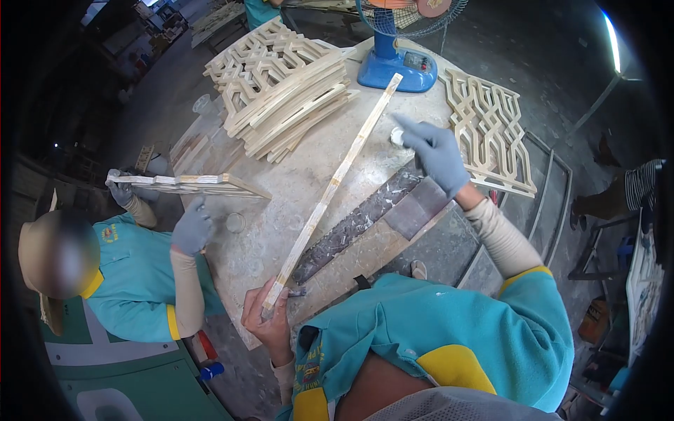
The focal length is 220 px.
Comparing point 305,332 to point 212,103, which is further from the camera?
point 212,103

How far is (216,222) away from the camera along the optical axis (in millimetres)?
683

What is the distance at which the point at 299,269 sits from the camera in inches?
23.83

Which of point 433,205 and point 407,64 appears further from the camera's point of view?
point 407,64

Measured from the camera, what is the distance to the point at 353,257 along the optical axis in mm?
581

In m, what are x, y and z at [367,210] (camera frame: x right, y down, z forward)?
(0.072, -0.012, 0.596)

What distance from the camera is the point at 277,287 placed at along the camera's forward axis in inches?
11.79

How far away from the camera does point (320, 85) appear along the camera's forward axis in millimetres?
498

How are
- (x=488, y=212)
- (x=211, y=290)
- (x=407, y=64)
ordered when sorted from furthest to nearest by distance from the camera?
1. (x=211, y=290)
2. (x=407, y=64)
3. (x=488, y=212)

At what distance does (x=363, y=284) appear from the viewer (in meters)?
0.475

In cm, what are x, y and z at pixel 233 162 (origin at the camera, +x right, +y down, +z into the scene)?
(-41.2, -19.9, 73.3)

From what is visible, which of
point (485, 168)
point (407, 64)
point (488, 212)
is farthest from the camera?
point (407, 64)

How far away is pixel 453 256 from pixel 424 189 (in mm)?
945

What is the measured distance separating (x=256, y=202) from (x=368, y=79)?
581 mm

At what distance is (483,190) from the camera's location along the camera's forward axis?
1.270 metres

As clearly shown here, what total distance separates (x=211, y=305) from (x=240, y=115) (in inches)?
69.94

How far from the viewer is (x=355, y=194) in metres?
0.614

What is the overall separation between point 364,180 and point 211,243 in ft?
1.916

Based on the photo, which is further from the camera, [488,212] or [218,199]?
[218,199]

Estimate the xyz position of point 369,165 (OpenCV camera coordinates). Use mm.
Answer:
(84, -146, 624)

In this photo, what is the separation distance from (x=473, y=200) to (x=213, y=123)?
101.5 cm

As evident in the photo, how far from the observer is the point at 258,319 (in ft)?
0.934

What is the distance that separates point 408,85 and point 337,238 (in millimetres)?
577
